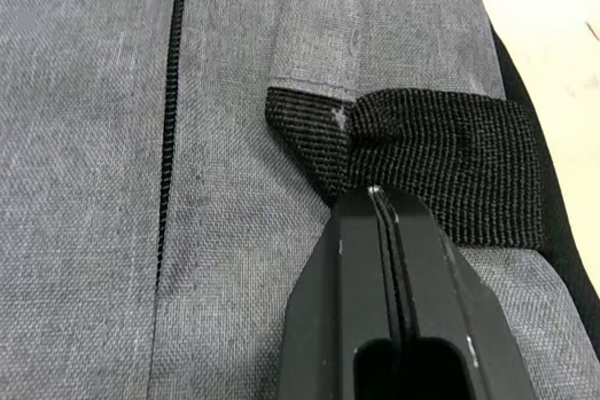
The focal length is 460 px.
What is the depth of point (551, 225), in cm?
10.4
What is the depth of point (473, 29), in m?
0.13
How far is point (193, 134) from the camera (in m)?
0.10
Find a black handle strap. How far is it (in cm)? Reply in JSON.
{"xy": [454, 165], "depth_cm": 10.6}
